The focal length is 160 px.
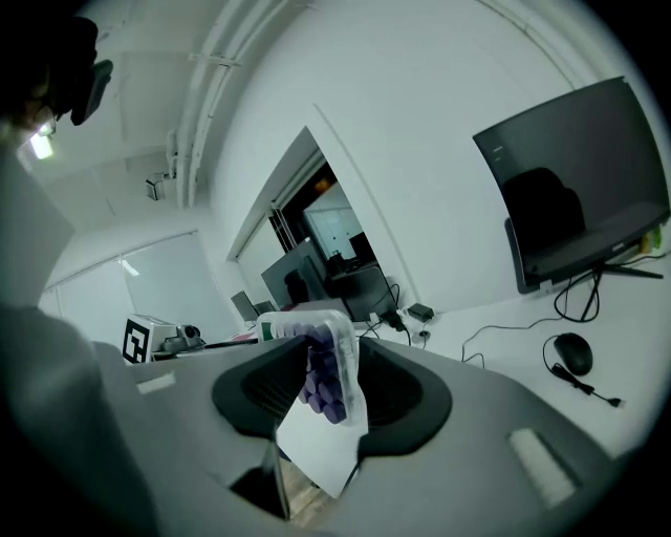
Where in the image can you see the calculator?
(327, 368)

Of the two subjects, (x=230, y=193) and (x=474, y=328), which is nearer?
(x=474, y=328)

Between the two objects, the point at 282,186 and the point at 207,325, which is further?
the point at 207,325

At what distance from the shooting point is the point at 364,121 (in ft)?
1.673

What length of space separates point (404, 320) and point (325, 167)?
0.956 metres

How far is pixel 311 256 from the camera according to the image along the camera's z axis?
58.1 cm

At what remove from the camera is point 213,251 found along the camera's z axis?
1.972 m

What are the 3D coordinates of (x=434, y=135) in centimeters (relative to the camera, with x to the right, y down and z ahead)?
(34.0, -43.3, 39.9)

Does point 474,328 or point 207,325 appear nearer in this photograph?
point 474,328

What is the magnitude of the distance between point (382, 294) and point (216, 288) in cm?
225.6

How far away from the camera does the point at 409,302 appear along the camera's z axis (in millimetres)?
634

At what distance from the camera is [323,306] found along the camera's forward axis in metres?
0.665

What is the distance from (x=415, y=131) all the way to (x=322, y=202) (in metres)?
0.735

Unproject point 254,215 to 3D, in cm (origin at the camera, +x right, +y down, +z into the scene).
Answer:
(-73.4, -42.7, 131.5)

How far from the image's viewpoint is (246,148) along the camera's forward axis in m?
1.001

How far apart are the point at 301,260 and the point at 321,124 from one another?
648 mm

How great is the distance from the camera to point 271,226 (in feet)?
4.487

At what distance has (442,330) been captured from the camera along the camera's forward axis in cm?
42.2
